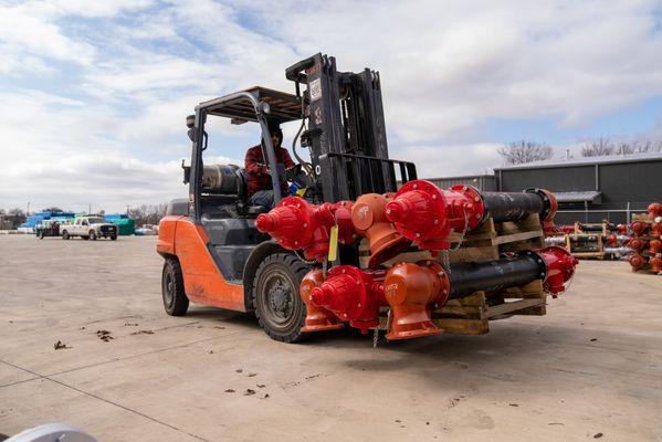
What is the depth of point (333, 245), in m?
4.801
